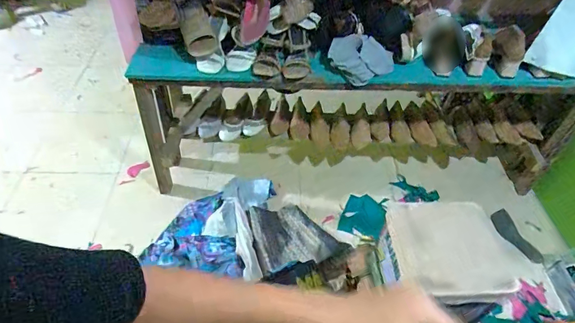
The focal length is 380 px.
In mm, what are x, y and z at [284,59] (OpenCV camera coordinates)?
(-8, -322, 1206)

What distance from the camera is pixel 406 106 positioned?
1573 mm

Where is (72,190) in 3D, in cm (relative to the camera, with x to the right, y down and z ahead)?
(-94.3, 12.5, 166.9)

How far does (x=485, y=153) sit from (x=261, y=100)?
962 millimetres

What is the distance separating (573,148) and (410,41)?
0.77m

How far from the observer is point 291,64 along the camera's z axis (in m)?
1.15

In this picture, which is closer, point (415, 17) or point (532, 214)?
point (415, 17)

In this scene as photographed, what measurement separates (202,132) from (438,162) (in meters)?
1.01

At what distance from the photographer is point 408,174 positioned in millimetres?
1674

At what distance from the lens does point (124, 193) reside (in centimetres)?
164.6

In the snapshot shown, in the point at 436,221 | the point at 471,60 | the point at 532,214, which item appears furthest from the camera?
the point at 532,214

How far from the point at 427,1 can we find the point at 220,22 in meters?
0.65

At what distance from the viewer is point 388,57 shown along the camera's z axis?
46.34 inches

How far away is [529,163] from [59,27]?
2508 mm

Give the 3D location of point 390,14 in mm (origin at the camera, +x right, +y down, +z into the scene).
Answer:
(314, -451, 1168)

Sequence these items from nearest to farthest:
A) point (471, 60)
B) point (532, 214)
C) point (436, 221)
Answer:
1. point (436, 221)
2. point (471, 60)
3. point (532, 214)

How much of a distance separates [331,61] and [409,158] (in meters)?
0.75

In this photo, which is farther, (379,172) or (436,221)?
(379,172)

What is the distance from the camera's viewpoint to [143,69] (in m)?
1.14

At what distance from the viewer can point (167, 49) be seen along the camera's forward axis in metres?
1.16

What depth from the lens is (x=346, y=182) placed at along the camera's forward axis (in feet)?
5.73

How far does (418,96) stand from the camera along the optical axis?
1552 mm

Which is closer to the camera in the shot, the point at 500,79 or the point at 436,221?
the point at 436,221
